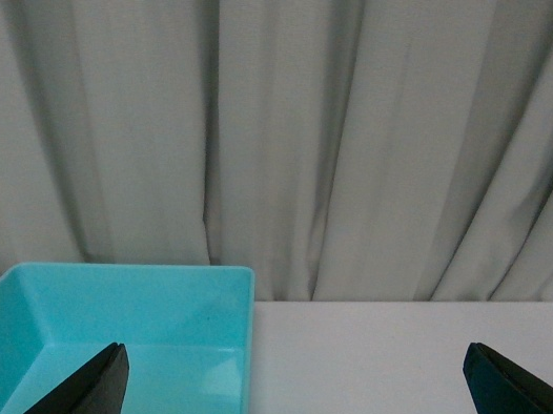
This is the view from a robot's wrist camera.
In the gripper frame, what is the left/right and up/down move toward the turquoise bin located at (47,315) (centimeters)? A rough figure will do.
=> Left by 23cm, then down by 21cm
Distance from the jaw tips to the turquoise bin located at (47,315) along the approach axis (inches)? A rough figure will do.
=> 11in
